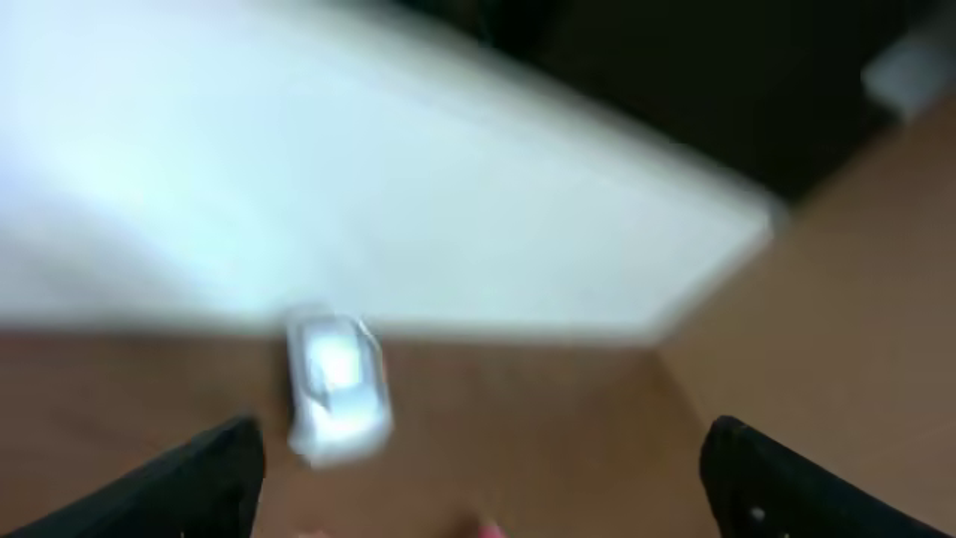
### left/right distance from the fingertips to the scanner at (336, 384)
15.1 cm to the left

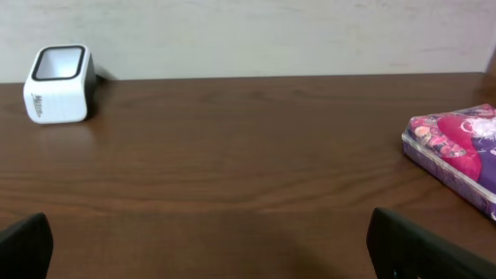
### left/right distance from the fingertips to the scanner
20.7 cm to the left

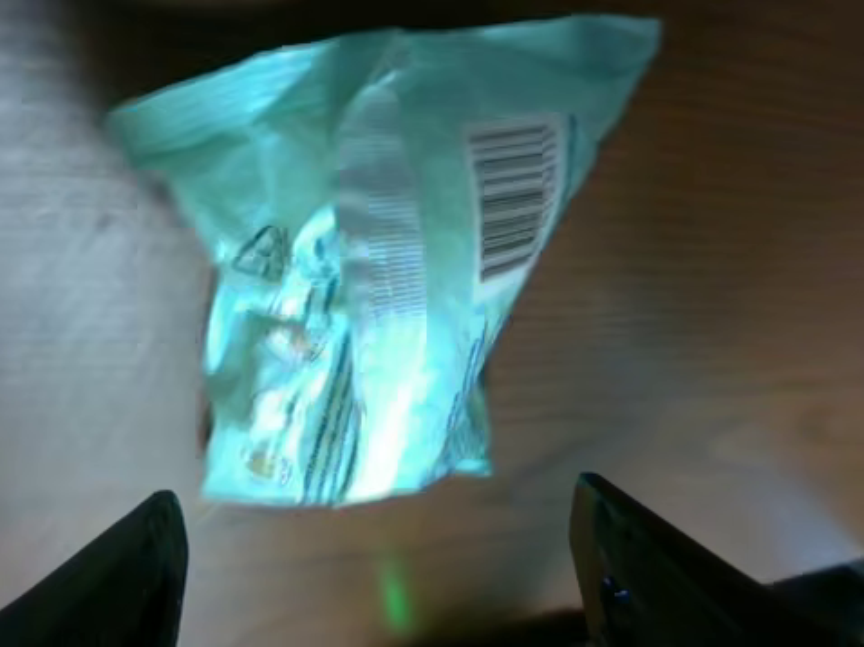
### left/right distance from the fingertips to the printed black barcode at (519, 187)
2.7 cm to the right

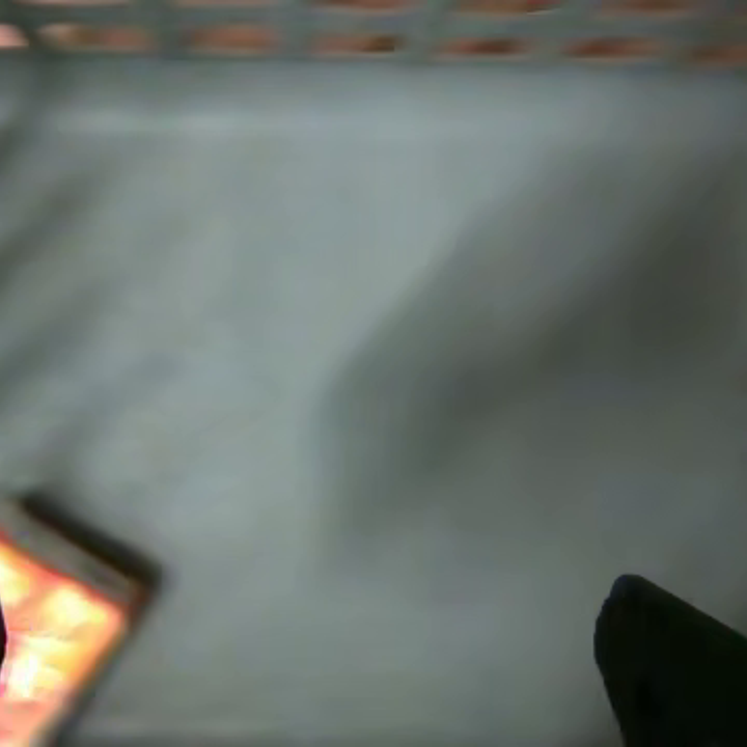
### left/right distance from the fingertips to the orange packet at (36, 625)
7.6 cm to the left

